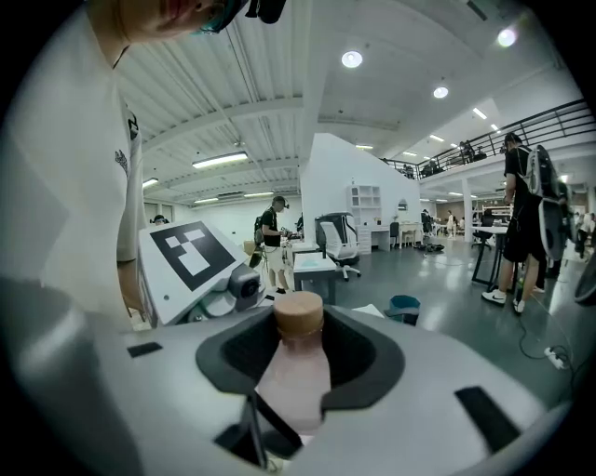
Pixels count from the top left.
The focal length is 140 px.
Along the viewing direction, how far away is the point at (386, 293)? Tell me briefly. It's about 5.1 feet away.
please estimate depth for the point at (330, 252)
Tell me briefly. Around 7.1 feet.
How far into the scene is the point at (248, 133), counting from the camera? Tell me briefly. I'd estimate 7.0 feet.
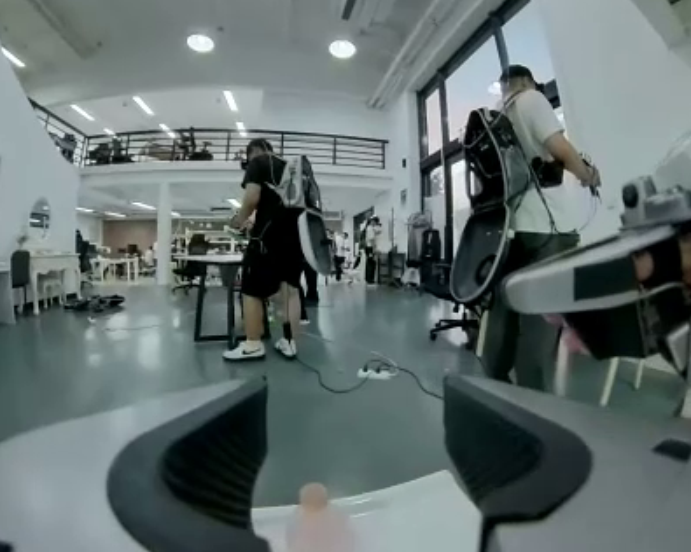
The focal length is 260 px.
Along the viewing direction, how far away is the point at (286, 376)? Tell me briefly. It's about 5.7 feet away.
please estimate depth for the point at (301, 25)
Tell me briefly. Around 13.6 feet.
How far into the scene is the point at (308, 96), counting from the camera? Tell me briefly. I'd estimate 19.3 feet.
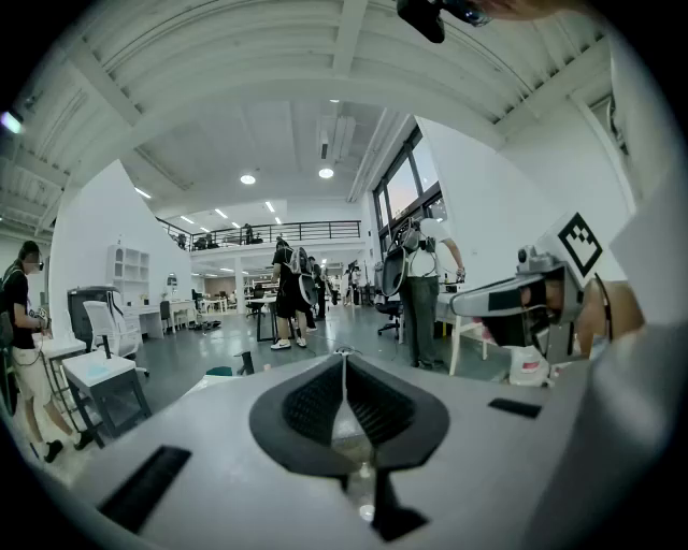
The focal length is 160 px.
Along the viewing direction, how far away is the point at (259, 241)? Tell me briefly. It's about 21.4 feet away.
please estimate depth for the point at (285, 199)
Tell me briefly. Around 21.9 feet.
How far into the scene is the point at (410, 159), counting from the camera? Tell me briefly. I'd estimate 11.8 feet.
